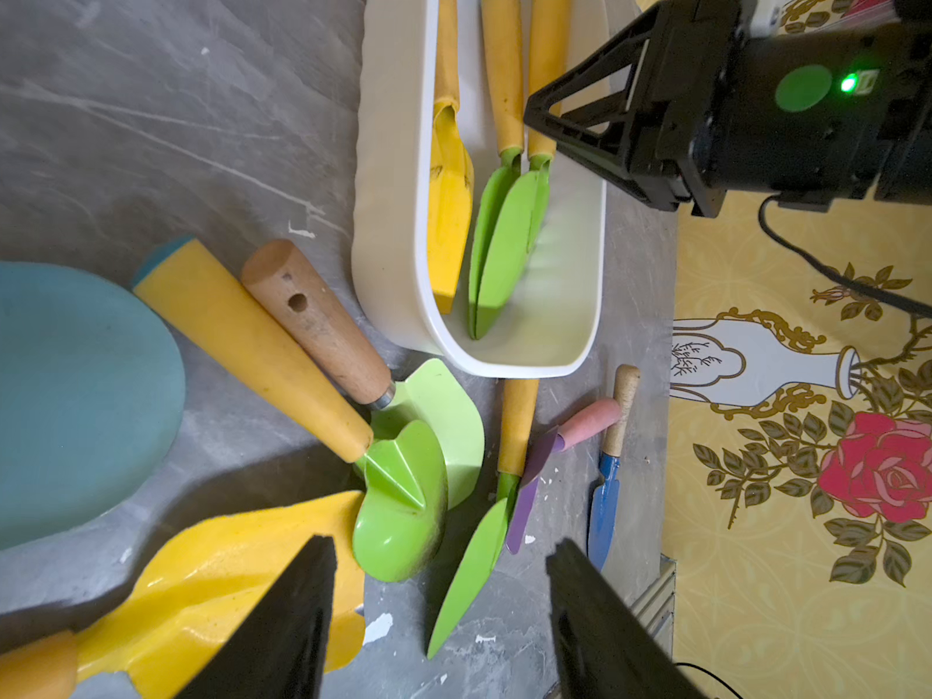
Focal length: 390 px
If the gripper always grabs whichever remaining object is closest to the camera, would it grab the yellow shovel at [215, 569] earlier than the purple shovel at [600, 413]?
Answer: yes
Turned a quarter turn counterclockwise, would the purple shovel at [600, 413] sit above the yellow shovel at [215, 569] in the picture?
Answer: yes
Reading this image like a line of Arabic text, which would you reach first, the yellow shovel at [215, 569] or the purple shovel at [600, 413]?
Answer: the purple shovel
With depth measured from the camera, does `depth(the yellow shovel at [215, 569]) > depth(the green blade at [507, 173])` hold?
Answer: no
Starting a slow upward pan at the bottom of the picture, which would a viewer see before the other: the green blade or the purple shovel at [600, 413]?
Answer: the purple shovel
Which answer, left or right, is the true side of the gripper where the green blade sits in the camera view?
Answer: right
